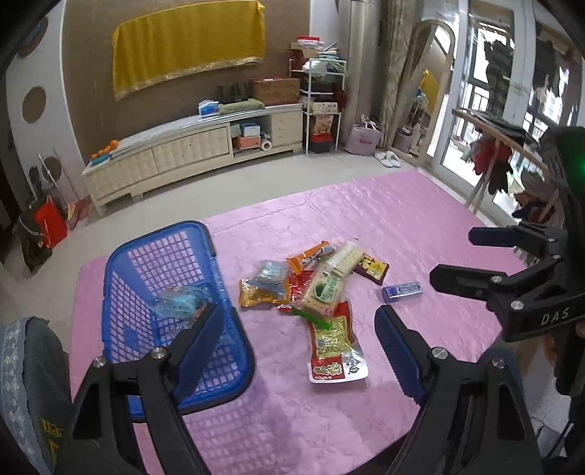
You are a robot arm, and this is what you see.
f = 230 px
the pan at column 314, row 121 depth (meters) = No pan visible.
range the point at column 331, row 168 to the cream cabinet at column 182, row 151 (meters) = 0.99
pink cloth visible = Yep.
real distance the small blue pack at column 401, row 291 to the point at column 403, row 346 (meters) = 0.24
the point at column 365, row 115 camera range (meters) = 1.58
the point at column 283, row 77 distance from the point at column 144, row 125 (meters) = 1.05
